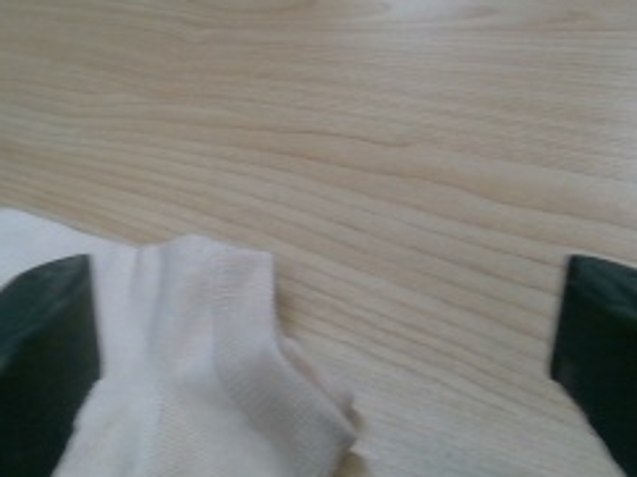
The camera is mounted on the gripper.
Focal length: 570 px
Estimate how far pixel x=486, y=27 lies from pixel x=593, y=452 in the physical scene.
I get 19 cm.

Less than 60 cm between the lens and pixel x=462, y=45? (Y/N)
Y.

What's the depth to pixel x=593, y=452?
Around 13 cm.

